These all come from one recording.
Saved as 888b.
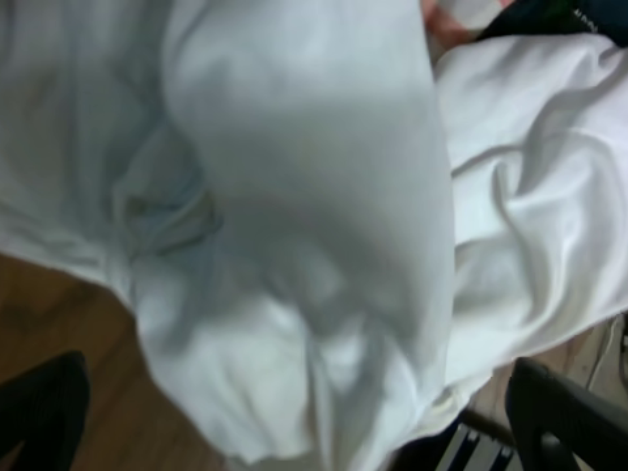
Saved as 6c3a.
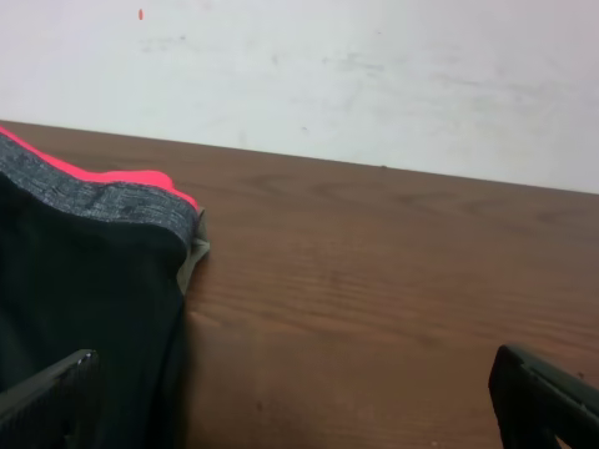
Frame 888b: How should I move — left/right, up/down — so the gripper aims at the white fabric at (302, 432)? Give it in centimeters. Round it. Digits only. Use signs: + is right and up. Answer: [0, -6]
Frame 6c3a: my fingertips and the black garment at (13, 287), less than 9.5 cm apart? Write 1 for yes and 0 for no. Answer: 0
